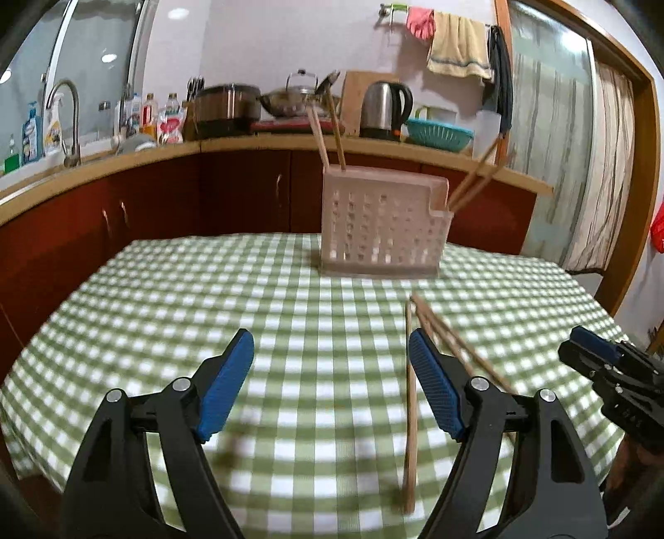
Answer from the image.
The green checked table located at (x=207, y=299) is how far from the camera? Roughly 0.29 m from the viewpoint.
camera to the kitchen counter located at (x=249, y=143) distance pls Looks like 0.69 m.
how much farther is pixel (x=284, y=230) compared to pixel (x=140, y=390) Around 0.65 m, I think.
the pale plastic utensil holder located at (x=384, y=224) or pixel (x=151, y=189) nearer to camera The pale plastic utensil holder located at (x=384, y=224).
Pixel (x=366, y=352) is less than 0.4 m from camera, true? yes
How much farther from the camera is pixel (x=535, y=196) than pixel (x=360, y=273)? Just about 0.18 m.
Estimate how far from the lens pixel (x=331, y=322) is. 0.28 m from the camera.
